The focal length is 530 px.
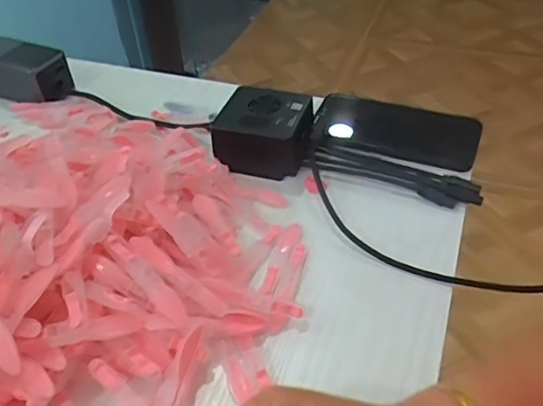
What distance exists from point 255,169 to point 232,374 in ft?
0.662

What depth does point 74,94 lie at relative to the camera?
1.911ft

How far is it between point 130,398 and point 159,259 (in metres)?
0.089

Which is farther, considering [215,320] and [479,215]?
[479,215]

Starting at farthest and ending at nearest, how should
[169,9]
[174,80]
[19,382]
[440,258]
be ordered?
[169,9] → [174,80] → [440,258] → [19,382]

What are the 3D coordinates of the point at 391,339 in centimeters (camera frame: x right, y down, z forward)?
(8.2, 9.4, 36.2)

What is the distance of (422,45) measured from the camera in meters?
2.470

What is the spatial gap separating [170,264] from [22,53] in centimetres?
37.5

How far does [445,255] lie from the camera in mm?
435

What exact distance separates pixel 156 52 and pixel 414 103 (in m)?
1.031

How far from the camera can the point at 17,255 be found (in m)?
0.325

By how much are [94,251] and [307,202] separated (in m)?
0.185

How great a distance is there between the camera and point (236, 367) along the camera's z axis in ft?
1.118

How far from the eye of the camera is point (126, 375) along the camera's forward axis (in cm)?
33.9

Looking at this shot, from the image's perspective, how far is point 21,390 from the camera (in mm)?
303

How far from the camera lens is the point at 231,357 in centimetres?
34.5

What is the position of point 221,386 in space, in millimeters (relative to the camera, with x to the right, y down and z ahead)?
(-32, 116, 336)

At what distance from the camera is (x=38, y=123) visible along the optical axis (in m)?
0.566

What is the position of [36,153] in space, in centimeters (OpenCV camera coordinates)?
(-18.6, -3.9, 41.9)

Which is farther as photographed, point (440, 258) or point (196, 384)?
point (440, 258)

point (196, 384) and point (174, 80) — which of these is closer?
point (196, 384)

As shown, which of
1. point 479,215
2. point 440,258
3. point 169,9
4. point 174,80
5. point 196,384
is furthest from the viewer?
point 169,9

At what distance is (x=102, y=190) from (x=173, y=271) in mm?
88
